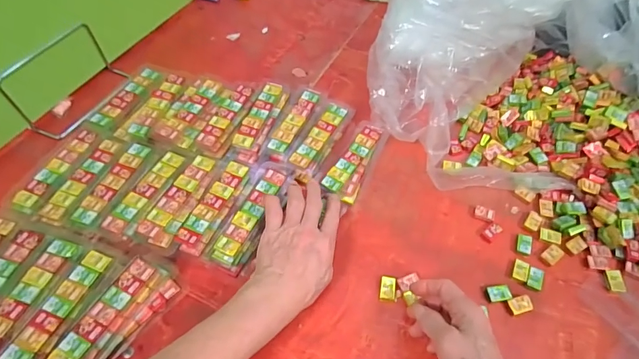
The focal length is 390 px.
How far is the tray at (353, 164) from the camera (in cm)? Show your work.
Endpoints: (380, 128), (343, 202)
Physical span ≈ 11.4 cm
Span in the image = √((380 − 343)² + (202 − 128)²) = 83 px
Depth = focal length × physical span / span in the image = 390 × 11.4 / 83 = 53.6 cm
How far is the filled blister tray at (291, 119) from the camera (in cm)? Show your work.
Endpoints: (313, 89), (271, 155)
Physical span ≈ 10.9 cm
Span in the image = √((313 − 271)² + (155 − 89)²) = 78 px
Depth = focal length × physical span / span in the image = 390 × 10.9 / 78 = 54.5 cm
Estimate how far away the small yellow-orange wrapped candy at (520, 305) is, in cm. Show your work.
Endpoints: (509, 308), (531, 301)
Physical span ≈ 2.7 cm
Span in the image = √((531 − 509)² + (308 − 301)²) = 23 px
Depth = focal length × physical span / span in the image = 390 × 2.7 / 23 = 45.8 cm
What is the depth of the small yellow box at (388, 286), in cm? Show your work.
Endpoints: (387, 275), (387, 300)
Physical span ≈ 2.8 cm
Span in the image = 300 − 275 = 25 px
Depth = focal length × physical span / span in the image = 390 × 2.8 / 25 = 43.7 cm
